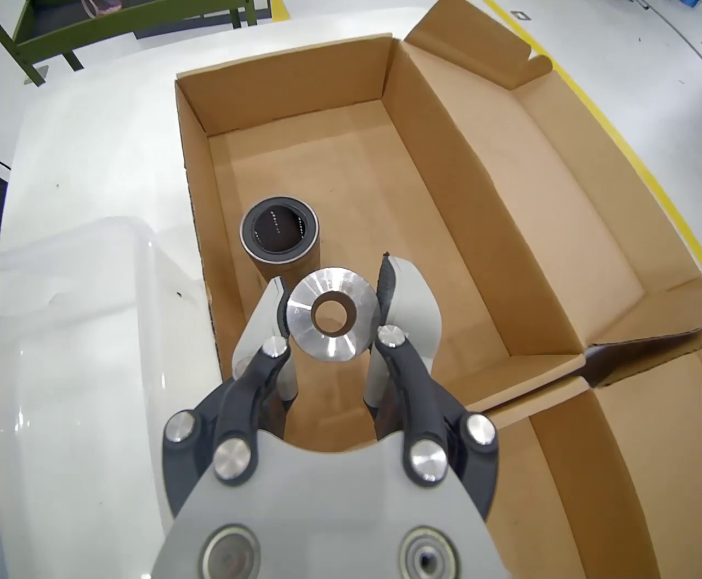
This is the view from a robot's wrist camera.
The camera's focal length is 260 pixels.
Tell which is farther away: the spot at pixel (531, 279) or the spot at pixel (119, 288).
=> The spot at pixel (119, 288) is further.
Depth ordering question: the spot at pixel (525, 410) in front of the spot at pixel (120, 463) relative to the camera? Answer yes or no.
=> yes
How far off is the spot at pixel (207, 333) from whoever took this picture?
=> It's about 215 mm away.
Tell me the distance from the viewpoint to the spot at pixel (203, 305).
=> The camera is 222 mm from the spot at pixel (203, 305).
